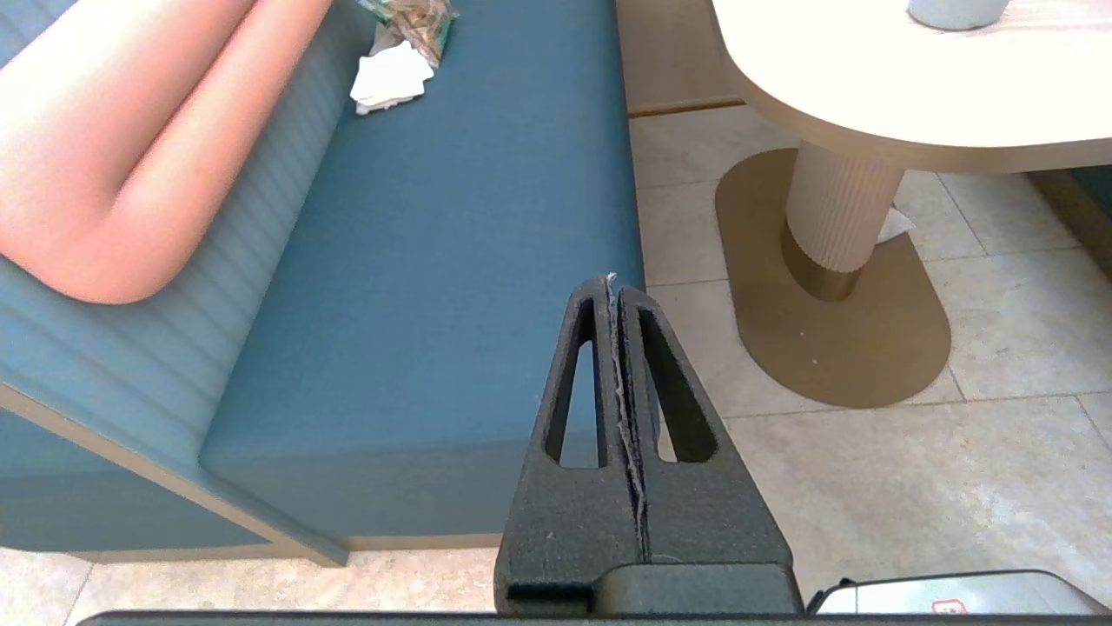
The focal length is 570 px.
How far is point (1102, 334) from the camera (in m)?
1.029
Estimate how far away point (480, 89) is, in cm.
97.8
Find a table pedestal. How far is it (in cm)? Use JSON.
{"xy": [839, 218], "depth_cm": 100.3}
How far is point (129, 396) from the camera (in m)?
0.569
